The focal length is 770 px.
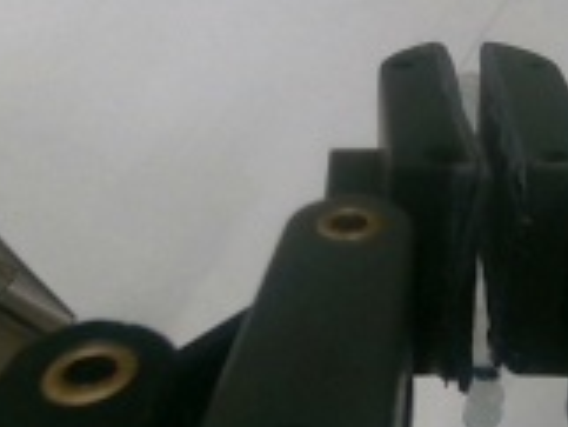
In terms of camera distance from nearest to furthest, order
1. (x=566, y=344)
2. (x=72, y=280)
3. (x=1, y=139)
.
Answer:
1. (x=566, y=344)
2. (x=72, y=280)
3. (x=1, y=139)

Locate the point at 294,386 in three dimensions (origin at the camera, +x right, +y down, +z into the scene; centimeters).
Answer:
(0.1, 1.3, 6.1)

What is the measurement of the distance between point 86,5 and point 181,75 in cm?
4.5

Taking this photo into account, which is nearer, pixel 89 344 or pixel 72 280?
pixel 89 344

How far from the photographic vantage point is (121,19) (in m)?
0.270

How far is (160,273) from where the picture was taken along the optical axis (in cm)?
22.9

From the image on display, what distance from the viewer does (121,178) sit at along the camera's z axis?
0.799 ft

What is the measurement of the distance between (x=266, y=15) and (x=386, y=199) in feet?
0.625

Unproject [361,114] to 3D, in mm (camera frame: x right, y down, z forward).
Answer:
(26, -32, 248)

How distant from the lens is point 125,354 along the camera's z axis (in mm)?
69

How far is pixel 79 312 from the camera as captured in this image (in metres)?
0.226

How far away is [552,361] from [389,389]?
36 millimetres

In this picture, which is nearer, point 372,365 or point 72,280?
point 372,365

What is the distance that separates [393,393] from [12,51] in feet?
0.777

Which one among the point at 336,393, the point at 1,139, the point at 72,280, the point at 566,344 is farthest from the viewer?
the point at 1,139

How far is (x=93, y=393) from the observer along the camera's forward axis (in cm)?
6.5

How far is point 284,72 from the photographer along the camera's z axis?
25.7cm

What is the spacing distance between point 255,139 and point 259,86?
20 millimetres

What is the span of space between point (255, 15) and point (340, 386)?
0.732ft

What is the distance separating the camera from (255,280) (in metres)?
0.227

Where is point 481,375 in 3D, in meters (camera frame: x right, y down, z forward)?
(0.025, 0.020, 0.094)

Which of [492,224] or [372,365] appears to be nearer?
[372,365]

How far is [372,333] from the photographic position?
0.066 meters
